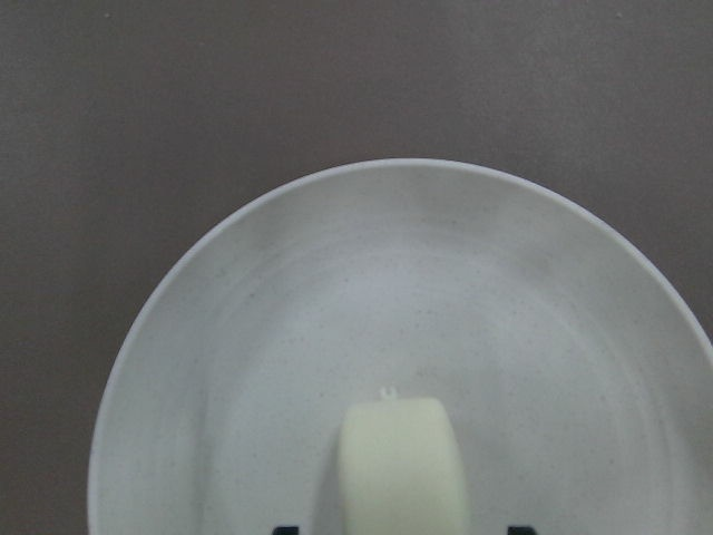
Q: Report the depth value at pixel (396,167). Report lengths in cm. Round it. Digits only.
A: 17
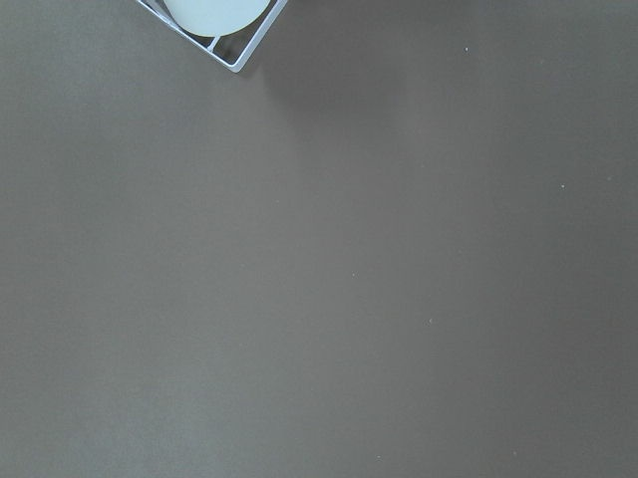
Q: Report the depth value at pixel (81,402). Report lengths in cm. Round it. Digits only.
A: 41
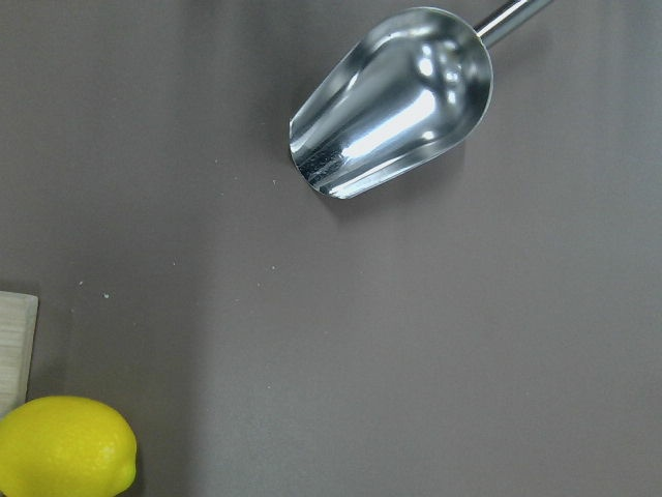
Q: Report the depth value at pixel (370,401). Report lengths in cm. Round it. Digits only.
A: 36
